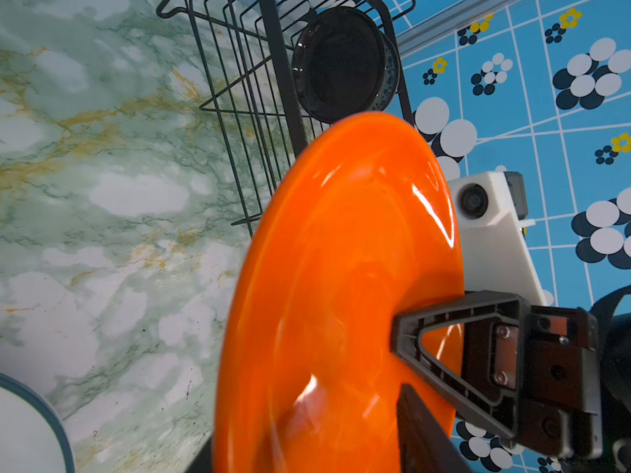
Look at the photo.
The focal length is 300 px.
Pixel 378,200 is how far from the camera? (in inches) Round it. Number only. 5
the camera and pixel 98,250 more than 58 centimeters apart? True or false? False.
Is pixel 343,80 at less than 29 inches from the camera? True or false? True.
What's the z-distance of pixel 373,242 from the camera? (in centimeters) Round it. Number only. 13
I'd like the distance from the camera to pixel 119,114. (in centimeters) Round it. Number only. 28
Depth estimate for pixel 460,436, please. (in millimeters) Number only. 822
